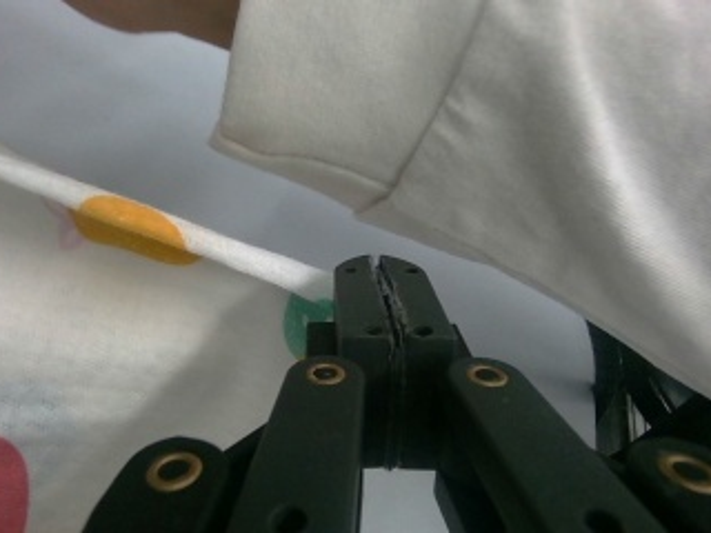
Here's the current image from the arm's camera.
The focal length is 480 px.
(1) How far is the spot at <516, 400> away from the spot at <56, 105> (inches)?
Solution: Approximately 7.5 inches.
(2) How far away from the viewer does the spot at <374, 383> sit (inches)?
Solution: Approximately 3.3 inches.
(3) Along the viewing direction, how far away is the spot at <516, 400> (inches)?
Solution: Approximately 2.6 inches.
(4) Give me the depth of the spot at <221, 185>. (in inches)
Solution: Approximately 7.5 inches.
